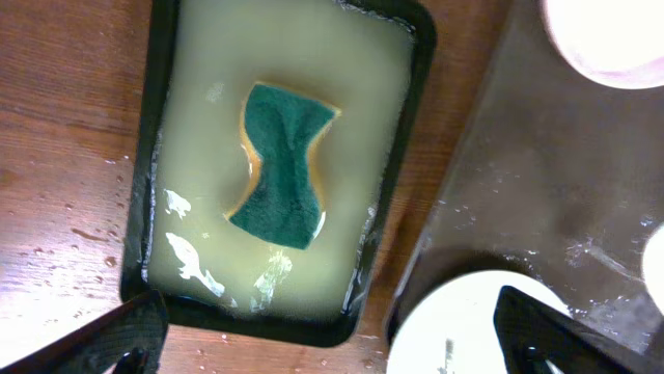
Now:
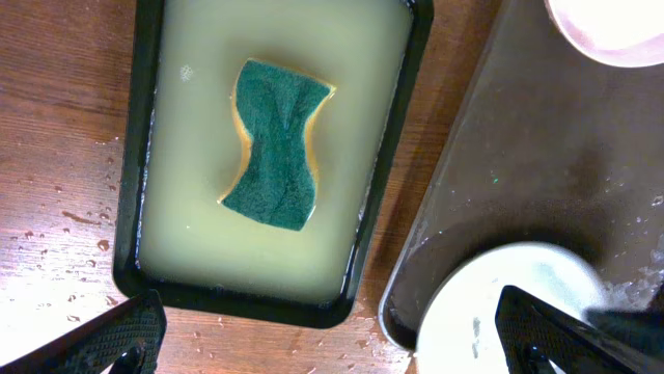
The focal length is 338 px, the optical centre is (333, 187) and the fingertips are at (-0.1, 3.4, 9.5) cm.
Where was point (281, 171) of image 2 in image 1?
[287, 191]
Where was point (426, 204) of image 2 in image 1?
[431, 221]
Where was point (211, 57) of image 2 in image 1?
[220, 79]
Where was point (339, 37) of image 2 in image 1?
[345, 61]
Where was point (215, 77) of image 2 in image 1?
[224, 98]
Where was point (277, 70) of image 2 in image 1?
[284, 93]
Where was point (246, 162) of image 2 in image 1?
[255, 181]
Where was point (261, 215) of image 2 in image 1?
[267, 233]
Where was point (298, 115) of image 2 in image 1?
[303, 137]
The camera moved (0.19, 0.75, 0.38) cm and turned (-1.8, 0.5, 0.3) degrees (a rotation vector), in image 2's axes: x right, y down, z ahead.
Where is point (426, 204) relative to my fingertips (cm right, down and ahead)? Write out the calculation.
In image 1: (431, 221)
Lens distortion: small
Without the rotation = (431, 221) rotated by (1.8, -0.5, -0.3) degrees = (428, 210)
Disparity in y = 210 - 204 = 6 px, too small to triangulate
Depth ≈ 30.7 cm
Right of the camera = (x - centre x) * depth / focal length = (426 - 333) * 30.7 / 338 = 8.4 cm
Down from the camera = (y - centre y) * depth / focal length = (204 - 187) * 30.7 / 338 = 1.5 cm
From the fingertips = (right, down, depth) - fingertips = (8.4, 1.5, 30.7) - (-0.1, 3.4, 9.5) = (8.5, -1.9, 21.2) cm
If I closed now, would that point be between the fingertips? no
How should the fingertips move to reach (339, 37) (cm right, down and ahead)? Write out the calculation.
In image 1: (345, 61)
Lens distortion: small
Without the rotation = (345, 61) rotated by (1.8, -0.5, -0.3) degrees = (341, 49)
Disparity in y = 49 - 37 = 12 px
Pixels from centre = 49 - 187 = -138 px
Depth = (focal length * move down - pixels from centre * move ahead) / disparity = (338 * 0.75 - (-138) * 0.38) / 12 = (253.5 - (-52.44)) / 12 = 305.94 / 12 = 25.5 cm
Right of the camera = (x - centre x) * depth / focal length = (339 - 333) * 25.5 / 338 = 0.5 cm
Down from the camera = (y - centre y) * depth / focal length = (37 - 187) * 25.5 / 338 = -11.3 cm
From the fingertips = (right, down, depth) - fingertips = (0.5, -11.3, 25.5) - (-0.1, 3.4, 9.5) = (0.6, -14.7, 16.0) cm
If I closed now, would that point be between the fingertips? no
